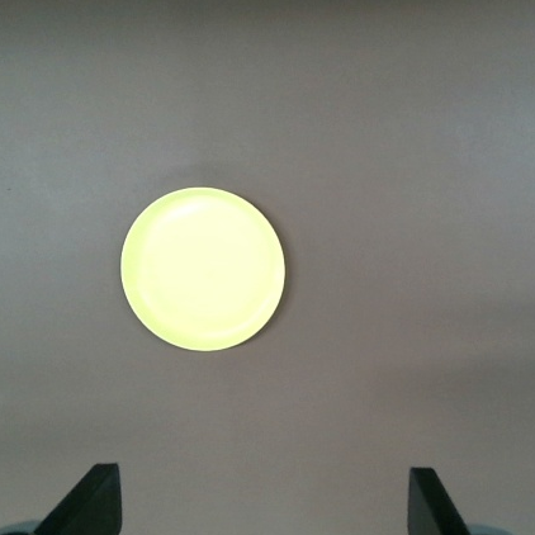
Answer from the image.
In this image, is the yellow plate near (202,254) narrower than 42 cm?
yes

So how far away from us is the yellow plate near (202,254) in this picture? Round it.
The yellow plate near (202,254) sits about 22 in away.

